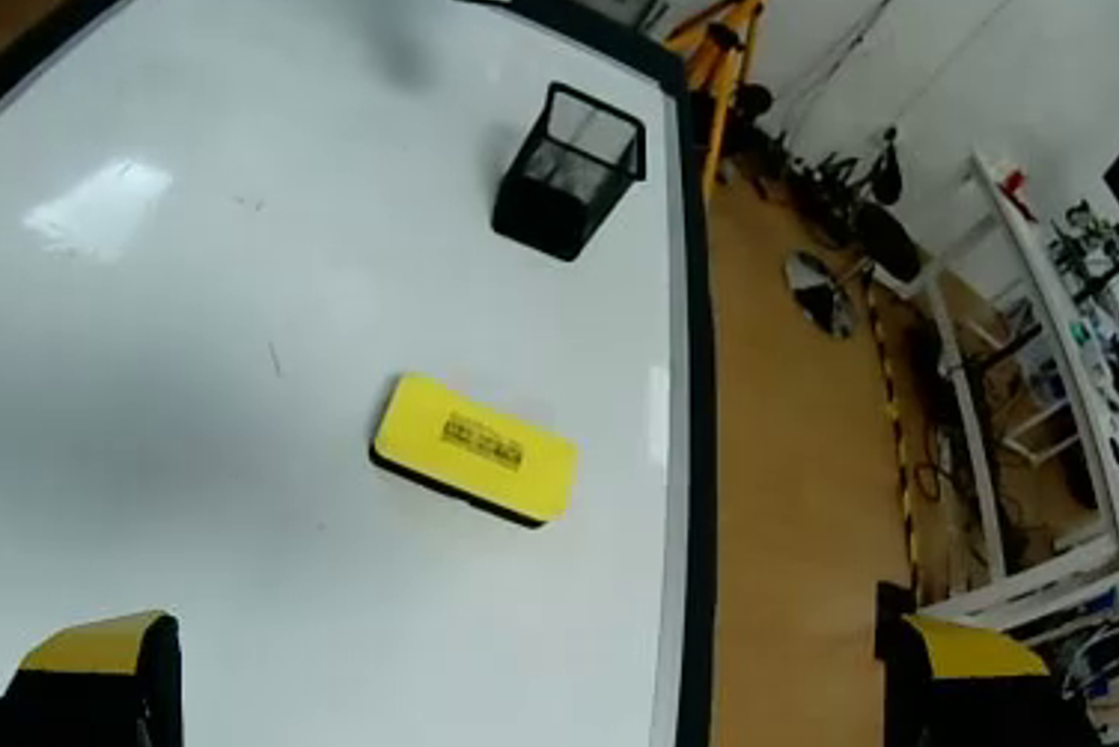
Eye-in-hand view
Which lies at the greater depth: the eraser or the cup? Answer in a sentence.
Answer:
Comparing the cup and the eraser, the more distant object is the cup.
Estimate the cup's real width, not how big it looks in the image. Report lengths in cm. Answer in a sentence.
Answer:
To grasp the cup, the gripper must open about 7.6 centimeters.
